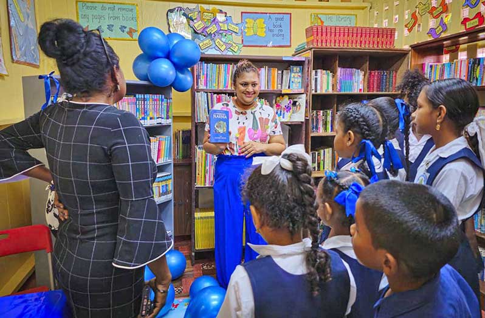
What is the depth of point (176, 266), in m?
2.81
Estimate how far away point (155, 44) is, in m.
2.64
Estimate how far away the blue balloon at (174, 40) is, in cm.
288.7
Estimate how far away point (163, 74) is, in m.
2.65
